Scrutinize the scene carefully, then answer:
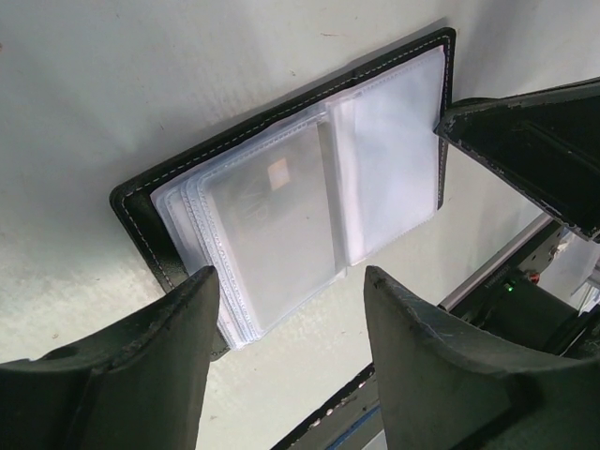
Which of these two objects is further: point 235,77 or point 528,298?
point 528,298

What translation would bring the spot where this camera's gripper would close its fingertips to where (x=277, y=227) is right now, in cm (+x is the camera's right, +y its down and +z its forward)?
(-0.5, -1.7, 1.6)

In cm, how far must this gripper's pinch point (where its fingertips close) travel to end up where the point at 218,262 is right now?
2.8

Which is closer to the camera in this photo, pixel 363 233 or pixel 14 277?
pixel 14 277

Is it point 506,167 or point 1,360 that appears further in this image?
point 506,167

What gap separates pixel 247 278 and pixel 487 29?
16.5 centimetres

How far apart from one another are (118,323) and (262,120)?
0.278 feet

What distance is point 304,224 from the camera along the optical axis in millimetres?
175

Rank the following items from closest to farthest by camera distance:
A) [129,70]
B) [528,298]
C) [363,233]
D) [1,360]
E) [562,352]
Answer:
[129,70] → [1,360] → [363,233] → [562,352] → [528,298]

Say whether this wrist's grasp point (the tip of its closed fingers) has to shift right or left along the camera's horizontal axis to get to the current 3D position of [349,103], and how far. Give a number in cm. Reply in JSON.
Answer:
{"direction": "right", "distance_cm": 2.3}

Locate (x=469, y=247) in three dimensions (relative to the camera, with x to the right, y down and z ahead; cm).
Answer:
(13.3, 1.7, 31.7)

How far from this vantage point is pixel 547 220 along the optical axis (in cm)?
39.2

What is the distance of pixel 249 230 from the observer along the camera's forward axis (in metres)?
0.156

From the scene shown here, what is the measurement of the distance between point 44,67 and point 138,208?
0.047 m

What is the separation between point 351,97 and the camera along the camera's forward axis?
0.160 metres

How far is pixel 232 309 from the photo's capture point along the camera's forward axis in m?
0.169

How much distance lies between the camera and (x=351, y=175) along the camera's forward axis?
18.0 centimetres

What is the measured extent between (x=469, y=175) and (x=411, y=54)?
116mm

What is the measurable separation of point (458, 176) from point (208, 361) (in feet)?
0.633

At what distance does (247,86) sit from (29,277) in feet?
0.305

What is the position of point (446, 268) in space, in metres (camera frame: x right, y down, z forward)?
(0.113, 0.034, 0.312)

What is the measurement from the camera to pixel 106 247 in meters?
0.135

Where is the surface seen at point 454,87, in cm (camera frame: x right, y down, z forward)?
(7.8, -6.9, 20.3)

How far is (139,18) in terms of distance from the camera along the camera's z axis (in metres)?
0.107

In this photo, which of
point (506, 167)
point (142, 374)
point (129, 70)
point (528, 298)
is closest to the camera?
point (142, 374)

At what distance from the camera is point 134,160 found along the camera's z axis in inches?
4.94

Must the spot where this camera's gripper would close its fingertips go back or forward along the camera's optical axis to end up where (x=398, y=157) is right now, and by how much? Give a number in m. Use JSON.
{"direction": "forward", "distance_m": 0.045}
